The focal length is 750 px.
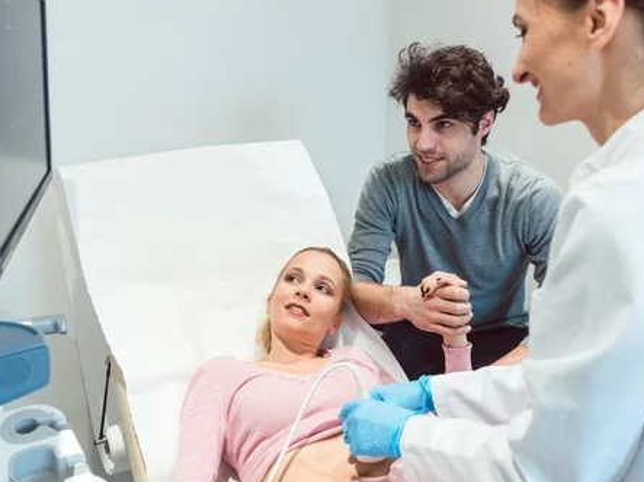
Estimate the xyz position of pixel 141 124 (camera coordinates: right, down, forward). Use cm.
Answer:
(-46, -30, 189)

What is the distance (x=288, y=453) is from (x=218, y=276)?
0.51m

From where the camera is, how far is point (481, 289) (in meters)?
1.82

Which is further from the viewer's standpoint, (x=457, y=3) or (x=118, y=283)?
(x=457, y=3)

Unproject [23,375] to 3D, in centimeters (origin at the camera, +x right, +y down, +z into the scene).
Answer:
(-43, 19, 108)

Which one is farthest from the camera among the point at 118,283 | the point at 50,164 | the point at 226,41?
the point at 226,41

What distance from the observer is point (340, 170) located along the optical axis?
7.91ft

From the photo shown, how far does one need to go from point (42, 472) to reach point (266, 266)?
0.86m

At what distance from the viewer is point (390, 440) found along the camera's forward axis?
1.10m

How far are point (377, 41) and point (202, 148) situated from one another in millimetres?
825

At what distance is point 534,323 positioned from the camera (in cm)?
89

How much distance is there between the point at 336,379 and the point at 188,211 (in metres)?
0.55

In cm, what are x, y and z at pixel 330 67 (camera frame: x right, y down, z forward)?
(3, -53, 227)

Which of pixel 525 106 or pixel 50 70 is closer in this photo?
pixel 50 70

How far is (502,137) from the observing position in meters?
2.17

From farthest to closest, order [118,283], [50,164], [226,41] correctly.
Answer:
[226,41] > [118,283] > [50,164]

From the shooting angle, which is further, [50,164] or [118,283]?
[118,283]

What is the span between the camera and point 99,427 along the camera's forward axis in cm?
173

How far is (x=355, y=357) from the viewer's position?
1604 millimetres

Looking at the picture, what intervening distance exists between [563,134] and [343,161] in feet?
2.32

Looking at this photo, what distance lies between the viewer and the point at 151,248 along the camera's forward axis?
66.2 inches

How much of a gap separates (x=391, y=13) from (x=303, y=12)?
365 mm

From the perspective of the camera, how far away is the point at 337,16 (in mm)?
2248
